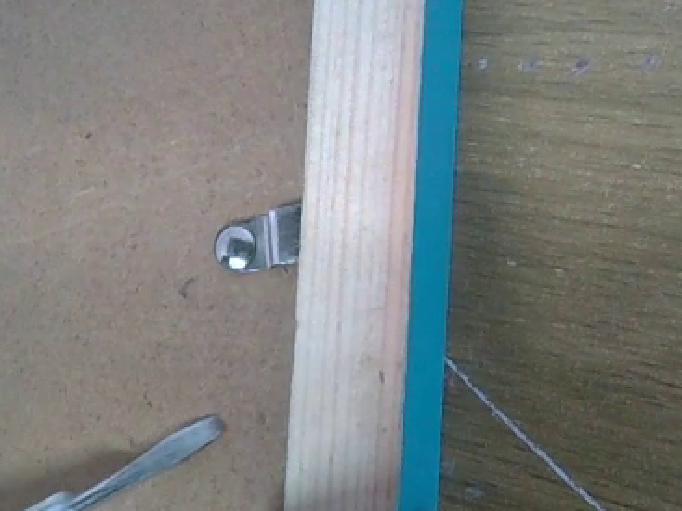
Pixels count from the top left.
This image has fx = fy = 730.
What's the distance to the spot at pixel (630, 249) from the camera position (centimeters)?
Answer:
About 9.5 cm.
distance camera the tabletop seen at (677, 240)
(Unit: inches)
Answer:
Depth: 3.7 in.
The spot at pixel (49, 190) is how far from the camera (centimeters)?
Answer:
Roughly 12.7 cm from the viewpoint.
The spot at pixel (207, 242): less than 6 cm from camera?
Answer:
No
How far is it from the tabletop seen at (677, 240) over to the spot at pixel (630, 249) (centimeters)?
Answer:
roughly 0.6 cm
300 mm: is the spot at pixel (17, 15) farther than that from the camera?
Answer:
No
